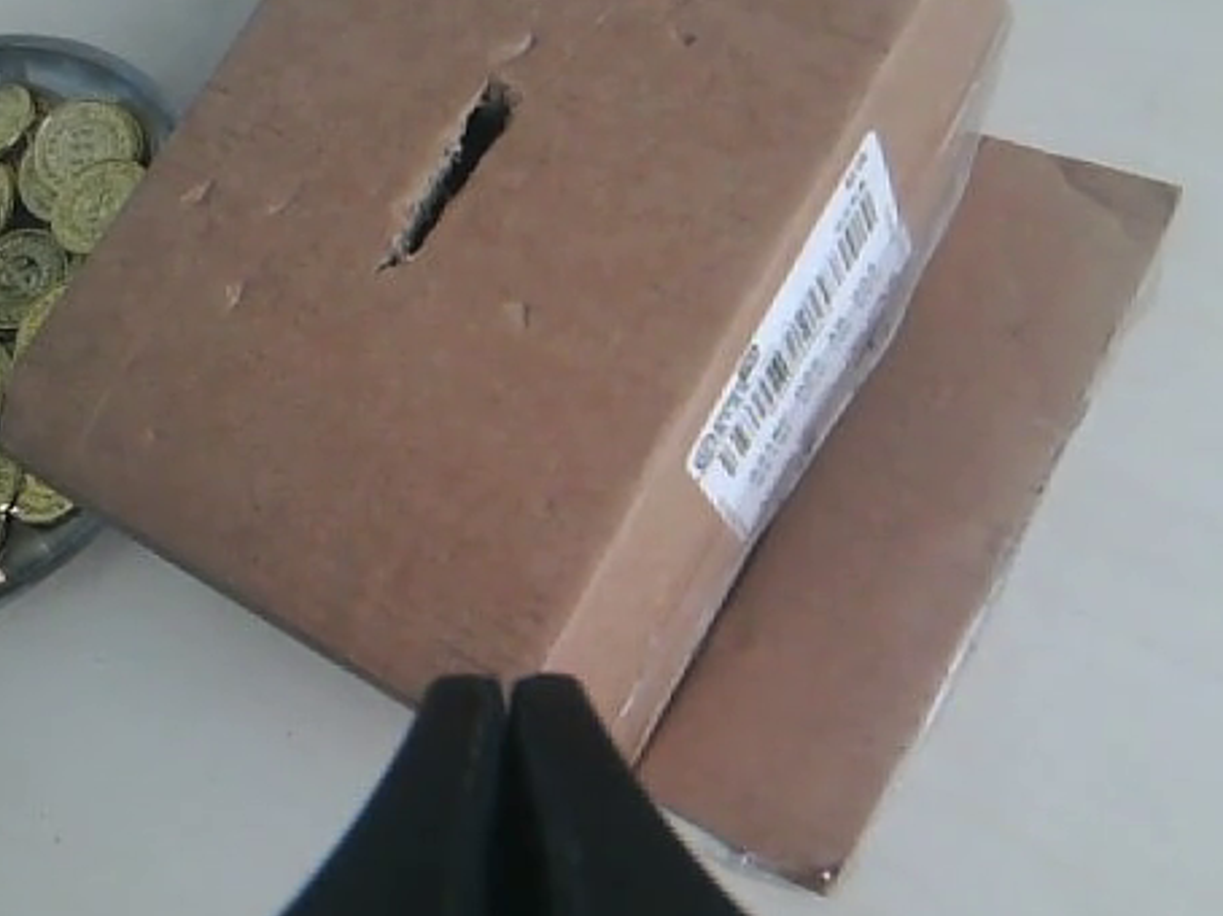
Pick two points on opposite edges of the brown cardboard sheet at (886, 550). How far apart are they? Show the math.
True span ≈ 19.5 cm
Edge pixels: (727, 844), (1095, 166)
Span in the image = √((1095 − 727)² + (844 − 166)²) = 771 px
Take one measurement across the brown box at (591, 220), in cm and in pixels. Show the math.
True span ≈ 15.6 cm
Edge pixels: (252, 20), (857, 378)
Span in the image = √((857 − 252)² + (378 − 20)²) = 703 px
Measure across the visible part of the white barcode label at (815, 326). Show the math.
True span ≈ 7.5 cm
Edge pixels: (715, 506), (890, 193)
Span in the image = √((890 − 715)² + (506 − 193)²) = 359 px
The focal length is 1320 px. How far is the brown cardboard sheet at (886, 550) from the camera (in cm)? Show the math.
Depth = focal length × true span / span in the image = 1320 × 19.5 / 771 = 33.4 cm
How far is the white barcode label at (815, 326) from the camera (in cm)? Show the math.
Depth = focal length × true span / span in the image = 1320 × 7.5 / 359 = 27.6 cm
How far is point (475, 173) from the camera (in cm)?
26.7
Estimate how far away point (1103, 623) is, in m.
0.308
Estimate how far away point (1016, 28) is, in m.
0.369
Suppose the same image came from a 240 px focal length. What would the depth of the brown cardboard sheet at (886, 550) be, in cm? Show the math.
Depth = focal length × true span / span in the image = 240 × 19.5 / 771 = 6.1 cm
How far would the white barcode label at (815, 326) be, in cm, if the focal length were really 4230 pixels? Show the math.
Depth = focal length × true span / span in the image = 4230 × 7.5 / 359 = 88.4 cm
